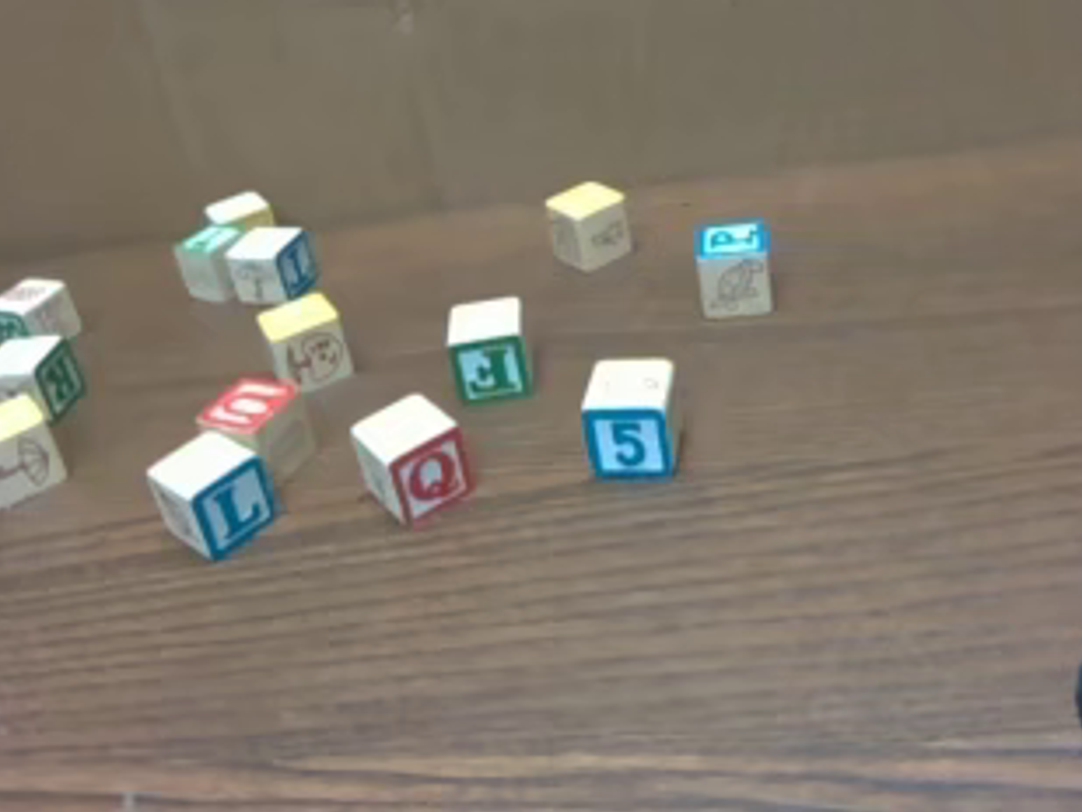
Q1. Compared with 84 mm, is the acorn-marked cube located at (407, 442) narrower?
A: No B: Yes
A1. B

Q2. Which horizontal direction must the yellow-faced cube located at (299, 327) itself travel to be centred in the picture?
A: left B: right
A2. B

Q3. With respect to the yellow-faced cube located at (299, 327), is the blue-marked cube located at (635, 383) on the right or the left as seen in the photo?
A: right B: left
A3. A

